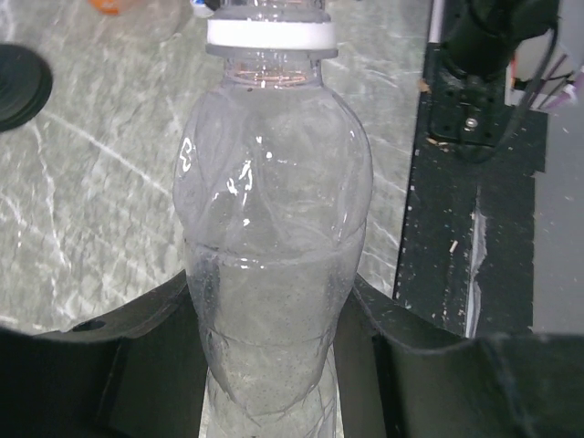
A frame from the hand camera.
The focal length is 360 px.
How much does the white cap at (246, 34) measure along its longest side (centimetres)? Approximately 3.1 cm
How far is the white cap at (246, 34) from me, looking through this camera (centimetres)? Approximately 7.9 cm
